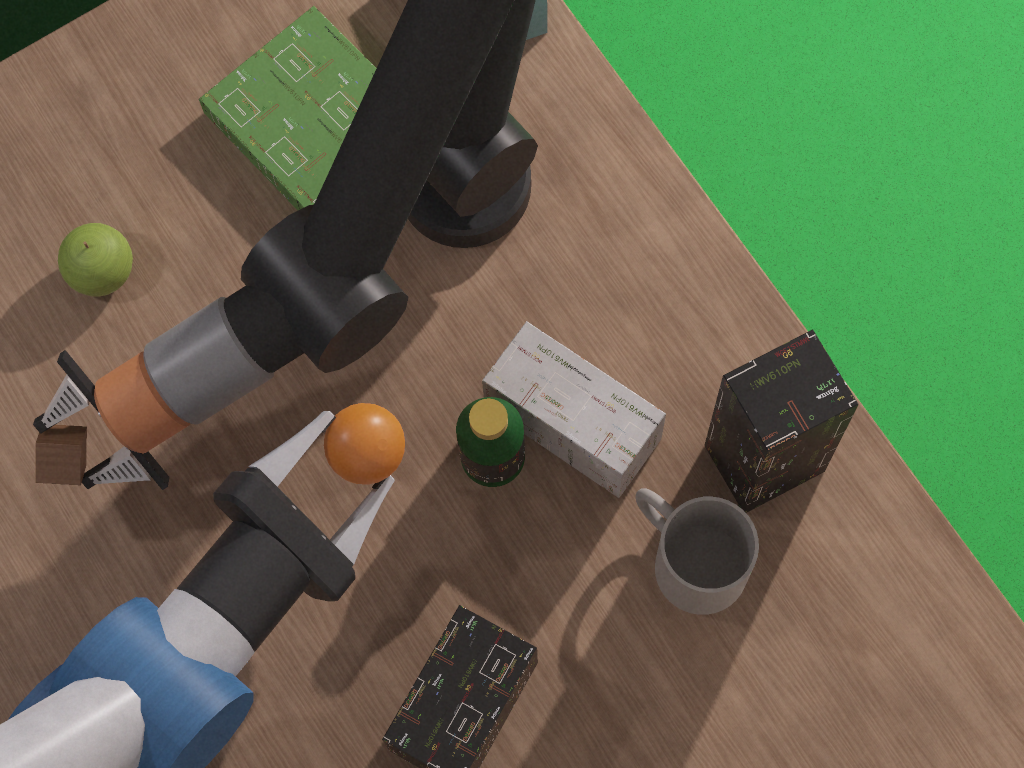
viewer distance to the bottle at x=491, y=441 (metres)	1.53
lens-to-spot at pixel x=473, y=739 distance (metres)	1.49
camera-to-box at x=462, y=695 distance (metres)	1.50
range to the spot at pixel x=532, y=398 (metres)	1.57
the spot at pixel x=671, y=559 z distance from camera (metres)	1.60
